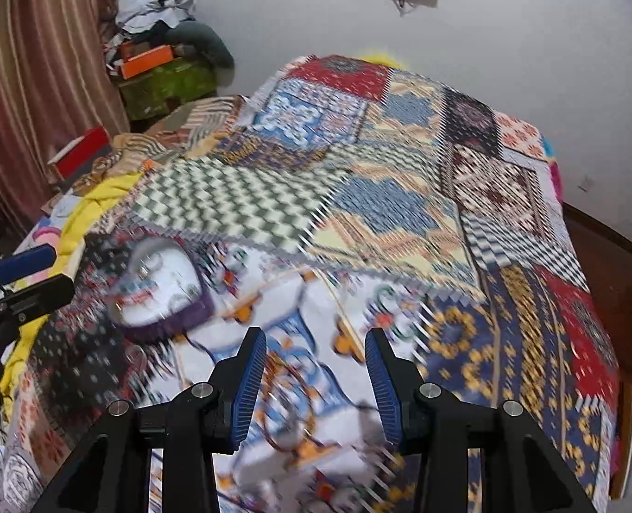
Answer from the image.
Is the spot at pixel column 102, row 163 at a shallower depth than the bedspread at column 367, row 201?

No.

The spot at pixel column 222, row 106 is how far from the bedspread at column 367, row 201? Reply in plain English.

The distance from the bedspread at column 367, row 201 to the spot at pixel column 222, row 106 is 89 cm.

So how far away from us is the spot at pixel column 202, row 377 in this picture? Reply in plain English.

Seen from the camera, the spot at pixel column 202, row 377 lies at a depth of 20 cm.

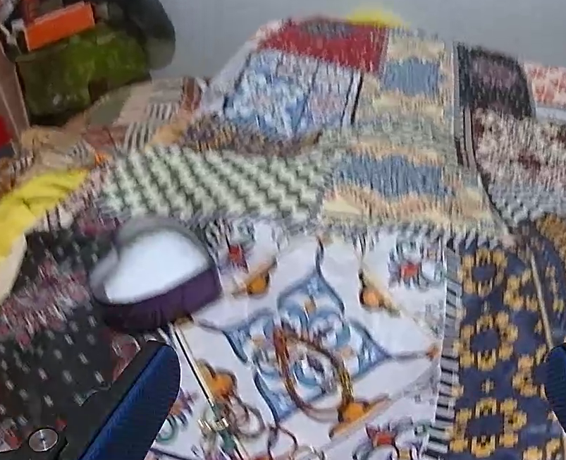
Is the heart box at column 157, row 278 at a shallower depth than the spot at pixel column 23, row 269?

Yes.

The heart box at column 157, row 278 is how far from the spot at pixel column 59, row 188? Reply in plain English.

The distance from the spot at pixel column 59, row 188 to the heart box at column 157, row 278 is 35 cm.

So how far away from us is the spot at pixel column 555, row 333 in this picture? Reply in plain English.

Seen from the camera, the spot at pixel column 555, row 333 lies at a depth of 22 cm.

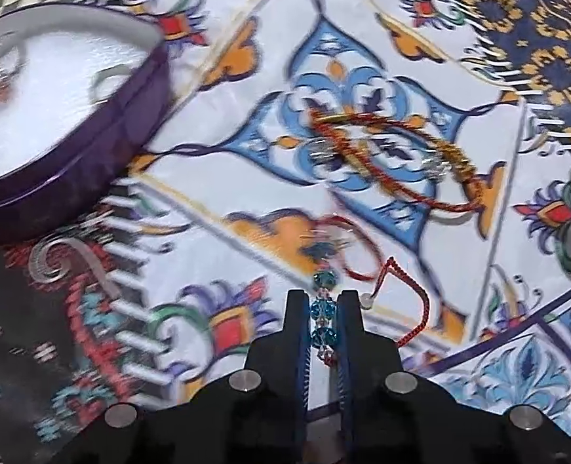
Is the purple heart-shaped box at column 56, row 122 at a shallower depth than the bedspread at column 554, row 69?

Yes.

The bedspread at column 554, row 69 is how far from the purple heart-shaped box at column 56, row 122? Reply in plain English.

The distance from the purple heart-shaped box at column 56, row 122 to the bedspread at column 554, row 69 is 24 cm.

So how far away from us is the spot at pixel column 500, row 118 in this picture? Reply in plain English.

Seen from the camera, the spot at pixel column 500, row 118 lies at a depth of 17 cm.

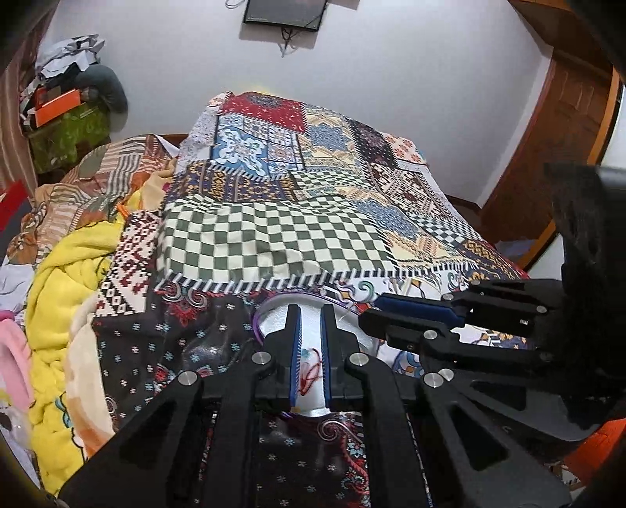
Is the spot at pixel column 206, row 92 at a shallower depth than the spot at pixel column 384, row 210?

No.

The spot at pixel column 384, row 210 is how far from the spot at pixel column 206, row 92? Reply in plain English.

The distance from the spot at pixel column 206, row 92 to the spot at pixel column 384, row 210 is 130 cm.

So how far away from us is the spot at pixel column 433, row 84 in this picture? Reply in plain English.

Seen from the camera, the spot at pixel column 433, row 84 lies at a depth of 115 cm.

